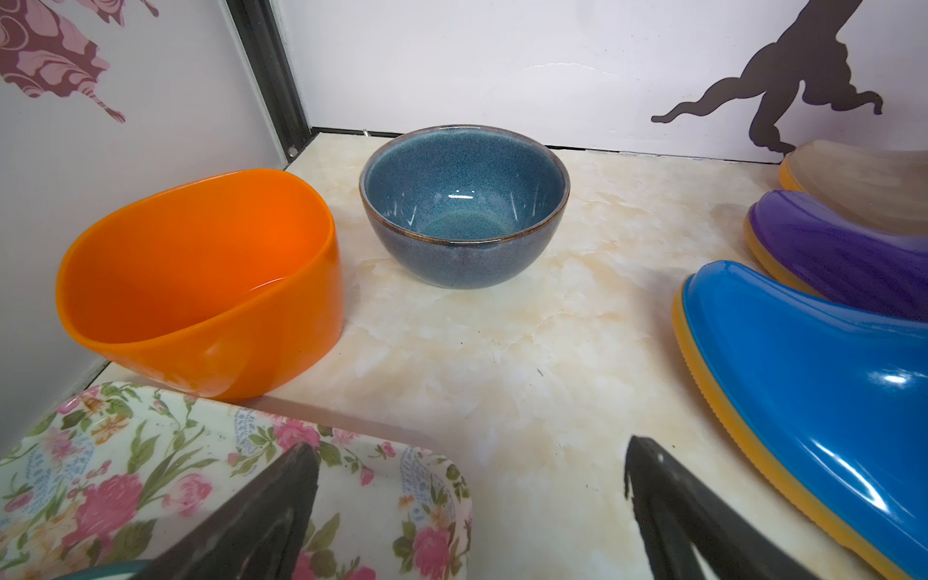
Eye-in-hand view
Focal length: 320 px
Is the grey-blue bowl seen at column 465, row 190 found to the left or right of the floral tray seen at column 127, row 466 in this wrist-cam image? right
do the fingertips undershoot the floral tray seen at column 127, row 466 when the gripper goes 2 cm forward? yes
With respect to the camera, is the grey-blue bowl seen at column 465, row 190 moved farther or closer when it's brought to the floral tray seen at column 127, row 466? closer
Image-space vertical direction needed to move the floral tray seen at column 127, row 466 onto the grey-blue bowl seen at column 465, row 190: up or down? up
